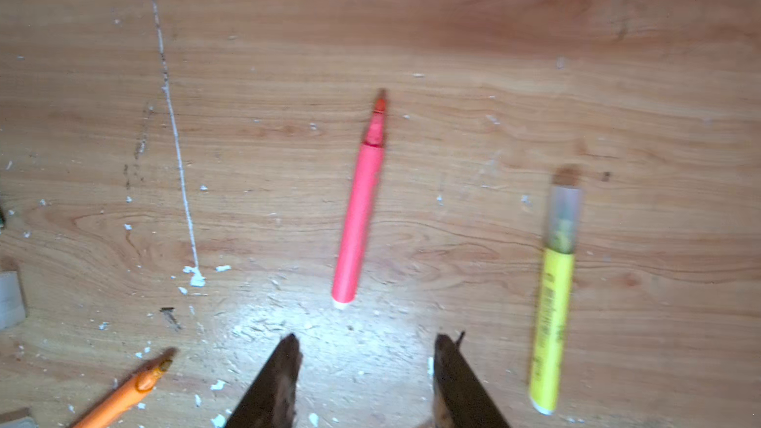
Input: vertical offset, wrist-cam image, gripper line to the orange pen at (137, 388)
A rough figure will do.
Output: The up/down move of the end effector in its own frame that lines it up with the orange pen at (137, 388) is 144 millimetres down.
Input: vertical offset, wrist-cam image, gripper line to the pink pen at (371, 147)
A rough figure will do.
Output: The up/down move of the end effector in its own frame that lines it up with the pink pen at (371, 147) is 10 millimetres up.
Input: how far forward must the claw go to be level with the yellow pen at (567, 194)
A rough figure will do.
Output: In the pointing direction, the distance still to close between the jaws and the yellow pen at (567, 194) is 98 millimetres.
